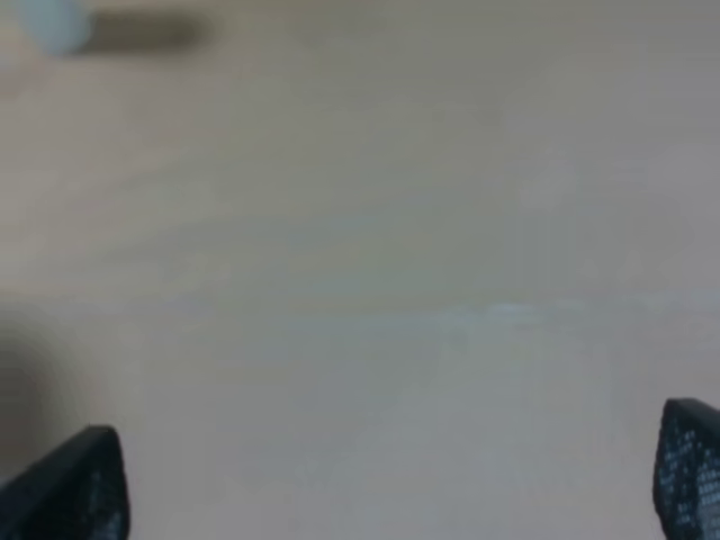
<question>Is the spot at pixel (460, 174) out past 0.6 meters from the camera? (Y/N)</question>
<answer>N</answer>
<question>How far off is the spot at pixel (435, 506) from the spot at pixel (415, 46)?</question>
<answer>approximately 0.352 meters</answer>
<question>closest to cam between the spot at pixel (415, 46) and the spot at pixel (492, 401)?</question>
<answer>the spot at pixel (492, 401)</answer>
